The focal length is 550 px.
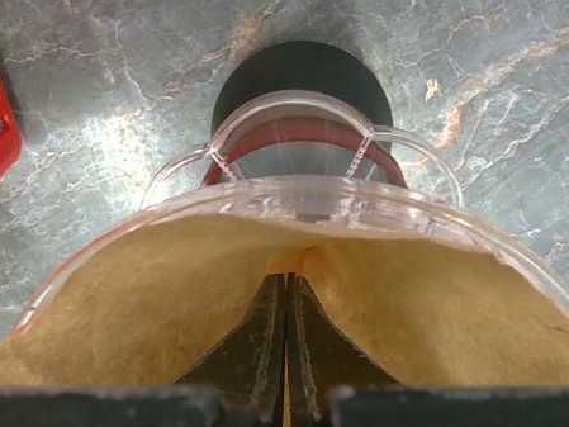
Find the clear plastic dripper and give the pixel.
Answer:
(303,190)

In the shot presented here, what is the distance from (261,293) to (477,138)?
0.198m

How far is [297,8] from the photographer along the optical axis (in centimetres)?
25.9

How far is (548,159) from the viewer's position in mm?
286

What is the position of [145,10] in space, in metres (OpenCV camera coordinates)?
(-0.066, -0.096, 0.262)

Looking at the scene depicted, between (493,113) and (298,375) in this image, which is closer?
(298,375)

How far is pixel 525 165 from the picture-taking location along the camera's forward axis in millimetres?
288

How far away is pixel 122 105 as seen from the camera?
28.1 centimetres

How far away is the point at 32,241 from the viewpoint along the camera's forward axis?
31.5 cm

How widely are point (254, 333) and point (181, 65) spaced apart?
0.202m

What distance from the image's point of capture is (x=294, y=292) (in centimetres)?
12.6

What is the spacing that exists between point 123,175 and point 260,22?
0.109 metres

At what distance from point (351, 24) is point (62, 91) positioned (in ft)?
0.487

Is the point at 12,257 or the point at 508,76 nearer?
the point at 508,76

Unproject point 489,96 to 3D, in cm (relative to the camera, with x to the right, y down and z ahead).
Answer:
(10.4, -5.9, 27.4)

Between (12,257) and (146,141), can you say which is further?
(12,257)

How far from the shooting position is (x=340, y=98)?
24.9 cm

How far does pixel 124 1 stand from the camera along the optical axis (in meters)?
0.260
